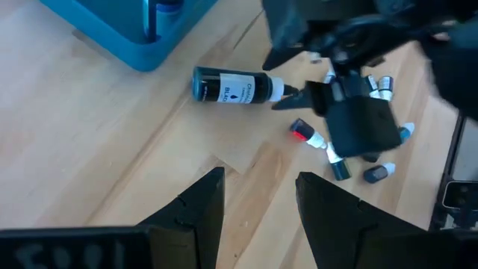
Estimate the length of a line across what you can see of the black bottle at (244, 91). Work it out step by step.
Real size: about 3.2 cm
Edge pixels: (244, 103), (246, 72)
Apparent size = sqrt((246 - 244)^2 + (103 - 72)^2) = 31 px
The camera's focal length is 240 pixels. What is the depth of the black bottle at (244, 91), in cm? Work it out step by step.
Depth = focal length * real size / apparent size = 240 * 3.2 / 31 = 24.8 cm
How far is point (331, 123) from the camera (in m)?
0.17
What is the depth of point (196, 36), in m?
0.27
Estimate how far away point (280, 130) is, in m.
0.28
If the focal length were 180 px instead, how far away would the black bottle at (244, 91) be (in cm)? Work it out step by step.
Depth = focal length * real size / apparent size = 180 * 3.2 / 31 = 18.6 cm
